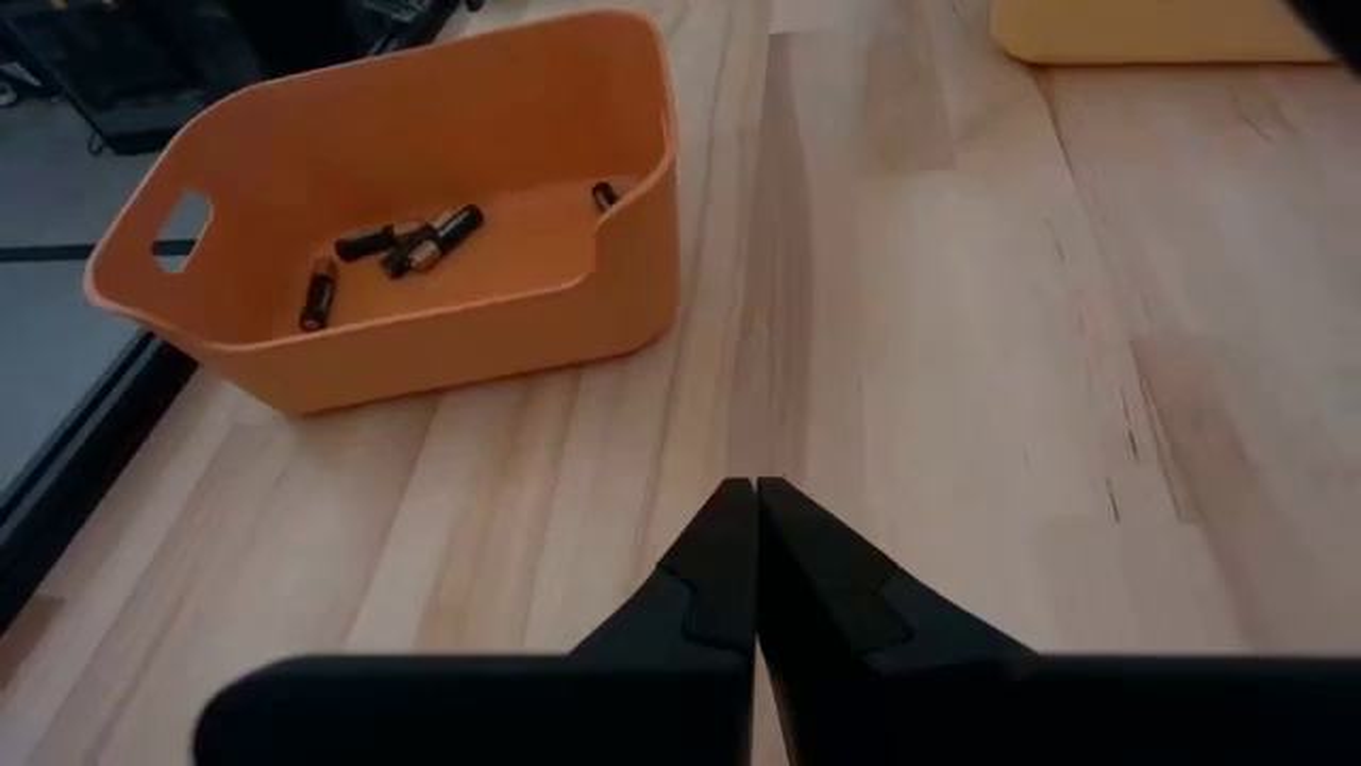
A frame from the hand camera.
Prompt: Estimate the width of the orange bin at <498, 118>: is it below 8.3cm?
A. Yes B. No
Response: B.

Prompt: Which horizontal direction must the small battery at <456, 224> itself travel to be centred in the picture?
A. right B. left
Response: A.

